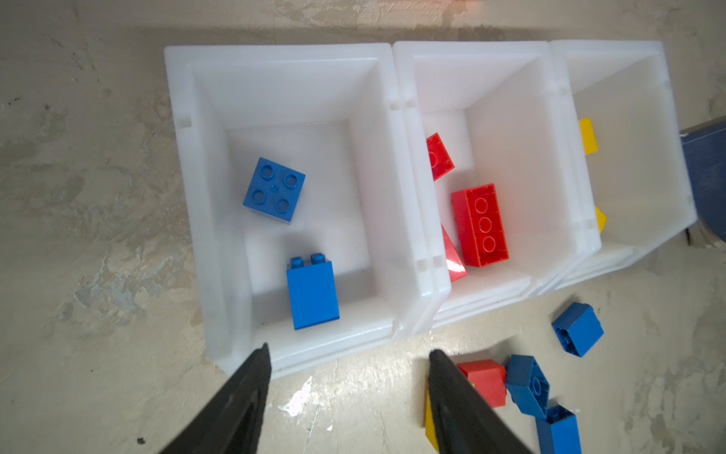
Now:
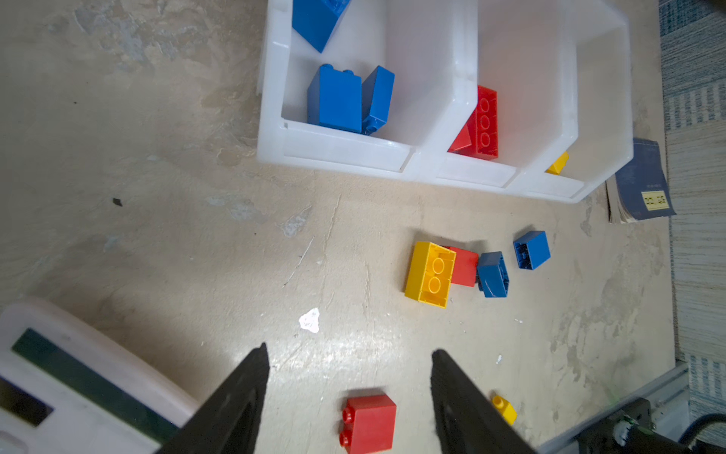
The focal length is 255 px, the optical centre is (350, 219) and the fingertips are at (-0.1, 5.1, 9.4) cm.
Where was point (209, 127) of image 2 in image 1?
[201, 343]
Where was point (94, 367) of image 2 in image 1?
out of view
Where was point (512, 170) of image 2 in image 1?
[526, 282]
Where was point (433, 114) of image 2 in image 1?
[407, 299]
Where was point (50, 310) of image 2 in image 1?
out of view
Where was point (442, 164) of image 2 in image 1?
[435, 314]
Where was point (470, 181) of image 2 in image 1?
[476, 308]
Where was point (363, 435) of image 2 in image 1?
out of view
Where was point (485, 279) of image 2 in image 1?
[515, 398]
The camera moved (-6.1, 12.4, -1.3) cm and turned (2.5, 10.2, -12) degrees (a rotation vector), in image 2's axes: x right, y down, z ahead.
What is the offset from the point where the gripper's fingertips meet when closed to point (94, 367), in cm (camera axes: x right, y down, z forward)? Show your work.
In image 1: out of view, so can't triangulate
Depth ≈ 11.4 cm
Right of the camera ≈ -11.5 cm
Down from the camera ≈ 6.2 cm
From the fingertips = (right, down, depth) − fingertips = (-11.5, 6.2, 11.4) − (-0.1, 5.1, 9.4) = (-11.4, 1.1, 2.0) cm
Between the fingers? no
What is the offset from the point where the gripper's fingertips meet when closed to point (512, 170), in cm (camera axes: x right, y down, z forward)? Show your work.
In image 1: (526, 282)
Lens distortion: small
With the camera's turn undone = (526, 282) rotated by (-2.5, -10.2, 12) degrees = (452, 316)
Shift in y = 316 − 170 = 146 px
Pixels from centre = 316 − 219 = 97 px
Depth = (focal length × move down − pixels from centre × move ahead) ÷ shift = (255 × 12.4 − 97 × (-1.3)) ÷ 146 = (3162 − (-126.1)) ÷ 146 = 3288.1 ÷ 146 = 22.5 cm
Right of the camera ≈ 14.3 cm
Down from the camera ≈ -4.0 cm
From the fingertips = (right, down, depth) − fingertips = (14.3, -4.0, 22.5) − (-0.1, 5.1, 9.4) = (14.4, -9.1, 13.1) cm
Between the fingers? no
